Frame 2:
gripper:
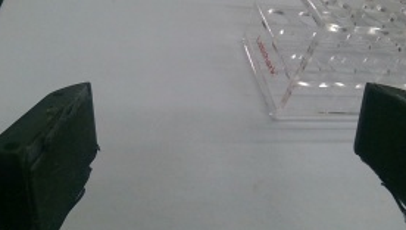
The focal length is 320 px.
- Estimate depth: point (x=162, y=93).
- Looks like 19.7 cm.
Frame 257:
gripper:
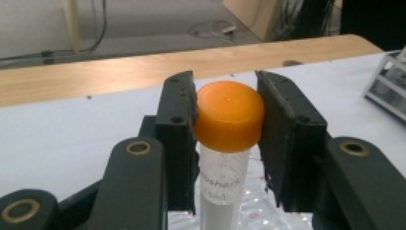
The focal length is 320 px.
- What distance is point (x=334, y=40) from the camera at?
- Its depth is about 66.3 cm.
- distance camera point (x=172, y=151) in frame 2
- About 17.2 cm.
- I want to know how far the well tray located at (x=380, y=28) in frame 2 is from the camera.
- It's 16.0 cm away.
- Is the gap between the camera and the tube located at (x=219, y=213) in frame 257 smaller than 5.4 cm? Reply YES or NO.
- NO
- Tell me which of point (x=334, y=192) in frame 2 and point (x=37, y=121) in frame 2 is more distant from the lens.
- Looks like point (x=334, y=192) in frame 2.
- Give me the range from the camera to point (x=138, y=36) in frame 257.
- 188.2 cm.
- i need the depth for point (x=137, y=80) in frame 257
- Close to 44.4 cm.
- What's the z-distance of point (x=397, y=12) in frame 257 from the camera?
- Roughly 121.0 cm.
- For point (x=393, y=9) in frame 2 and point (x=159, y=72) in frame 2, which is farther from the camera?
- Point (x=159, y=72) in frame 2 is the more distant one.
